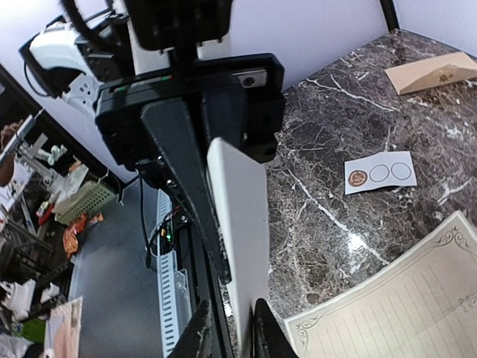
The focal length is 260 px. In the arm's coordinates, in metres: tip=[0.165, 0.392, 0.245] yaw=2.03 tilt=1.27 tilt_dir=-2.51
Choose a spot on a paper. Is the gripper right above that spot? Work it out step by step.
Paper: pixel (414, 309)
Going straight down, the gripper lands at: (330, 347)
Offset right in the picture ~ 0.106 m
Offset up in the picture ~ 0.013 m
Picture right, in the arm's axes = (cos(yaw), sin(yaw)) = (cos(2.03), sin(2.03)) = (-0.443, 0.896)
Picture up, in the arm's axes = (-sin(yaw), cos(yaw)) = (-0.896, -0.443)
Move = offset right * picture right + offset up * picture up = 0.106 * (-0.443, 0.896) + 0.013 * (-0.896, -0.443) = (-0.059, 0.089) m
Target = tip + move = (0.165, 0.392) + (-0.059, 0.089) = (0.106, 0.481) m
Distance to move = sqrt((-0.059)**2 + 0.089**2) = 0.107 m
Lined up (within 0.02 m)? 0.107 >= 0.02, so no
